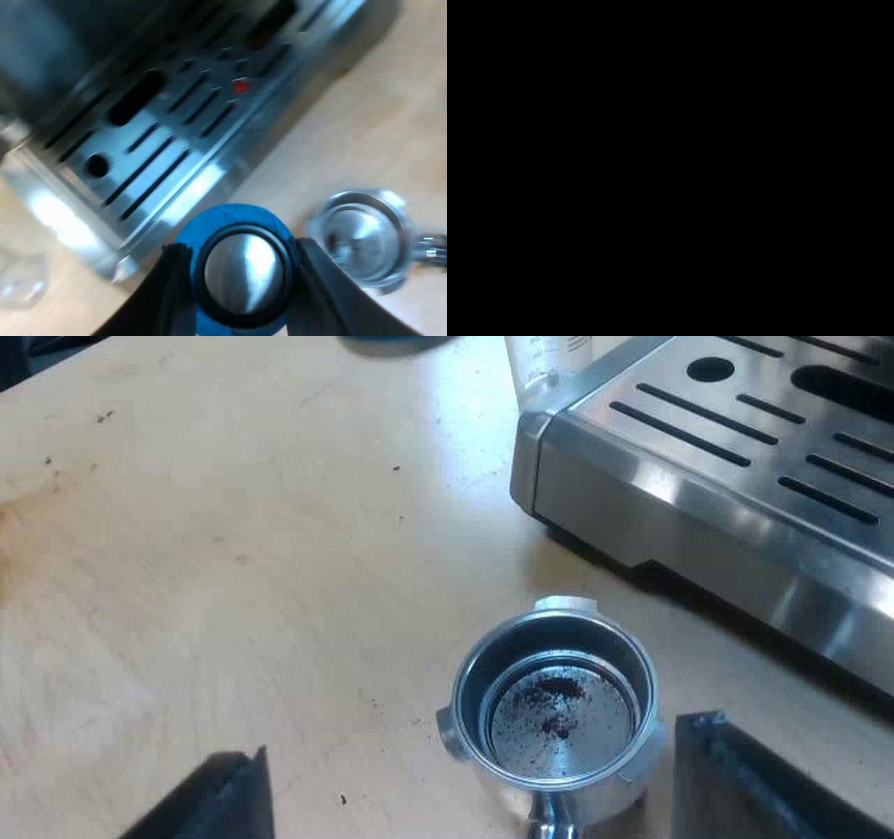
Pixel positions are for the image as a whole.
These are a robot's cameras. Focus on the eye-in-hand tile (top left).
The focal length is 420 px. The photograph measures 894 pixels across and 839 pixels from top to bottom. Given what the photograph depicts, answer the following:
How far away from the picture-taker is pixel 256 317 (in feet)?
0.312

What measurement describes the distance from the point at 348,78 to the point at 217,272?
29.9cm

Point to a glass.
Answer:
(21, 279)

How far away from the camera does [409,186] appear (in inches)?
12.69

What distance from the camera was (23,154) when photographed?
0.299 meters

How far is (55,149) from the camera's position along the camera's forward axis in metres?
0.298

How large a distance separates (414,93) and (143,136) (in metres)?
0.220

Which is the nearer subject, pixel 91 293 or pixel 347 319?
pixel 347 319

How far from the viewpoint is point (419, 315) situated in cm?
29.2

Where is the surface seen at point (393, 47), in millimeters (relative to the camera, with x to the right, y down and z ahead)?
(139, -111, 362)

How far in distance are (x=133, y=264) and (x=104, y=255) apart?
19 millimetres

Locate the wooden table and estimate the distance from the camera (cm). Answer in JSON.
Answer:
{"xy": [391, 105], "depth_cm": 34.5}

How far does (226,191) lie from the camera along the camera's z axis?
0.301 m

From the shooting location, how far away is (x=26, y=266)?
0.324 m

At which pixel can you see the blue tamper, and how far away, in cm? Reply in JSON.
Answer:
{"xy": [241, 224], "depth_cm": 10.1}

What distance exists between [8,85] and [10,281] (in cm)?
14.8

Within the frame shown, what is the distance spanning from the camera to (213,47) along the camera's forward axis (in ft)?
1.028

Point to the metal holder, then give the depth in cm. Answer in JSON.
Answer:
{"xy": [363, 238], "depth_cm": 26.9}

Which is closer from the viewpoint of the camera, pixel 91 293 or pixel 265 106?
pixel 265 106

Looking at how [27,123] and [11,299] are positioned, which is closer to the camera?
[27,123]

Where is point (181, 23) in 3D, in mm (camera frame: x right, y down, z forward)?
(-36, -118, 323)
